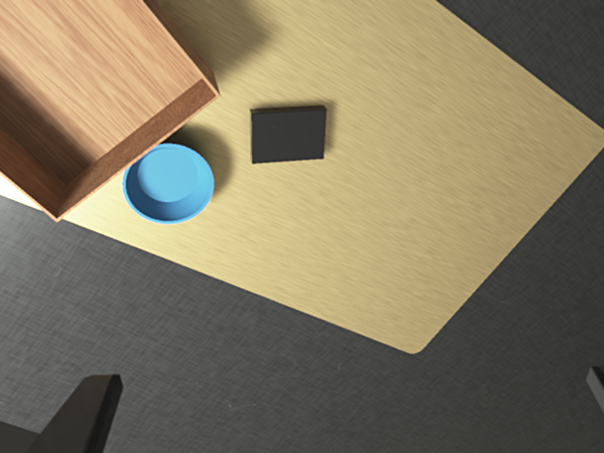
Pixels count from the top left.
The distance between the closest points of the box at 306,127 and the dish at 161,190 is 34 mm.
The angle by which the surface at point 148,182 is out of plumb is 90 degrees.
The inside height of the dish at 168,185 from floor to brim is 16 mm.
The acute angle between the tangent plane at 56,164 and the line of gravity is 90 degrees.
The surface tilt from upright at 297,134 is 90 degrees.
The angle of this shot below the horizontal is 56 degrees.
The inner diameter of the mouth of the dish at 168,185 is 63 mm.
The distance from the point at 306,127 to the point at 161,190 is 123 mm.
